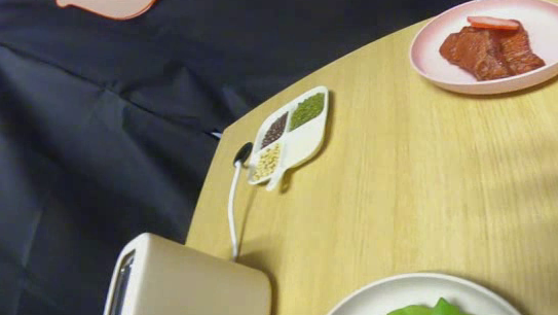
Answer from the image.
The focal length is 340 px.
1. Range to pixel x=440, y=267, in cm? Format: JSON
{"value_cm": 22.1}
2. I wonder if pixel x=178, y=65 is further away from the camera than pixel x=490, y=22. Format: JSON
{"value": true}
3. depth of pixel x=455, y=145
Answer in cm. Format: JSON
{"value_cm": 28.1}
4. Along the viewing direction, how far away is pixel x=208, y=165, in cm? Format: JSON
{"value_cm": 105.1}
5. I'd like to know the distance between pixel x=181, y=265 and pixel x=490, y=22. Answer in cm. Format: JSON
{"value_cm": 42.0}
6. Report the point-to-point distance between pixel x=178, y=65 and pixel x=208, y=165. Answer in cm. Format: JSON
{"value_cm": 36.8}
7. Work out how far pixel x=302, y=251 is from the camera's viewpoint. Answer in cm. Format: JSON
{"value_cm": 35.0}
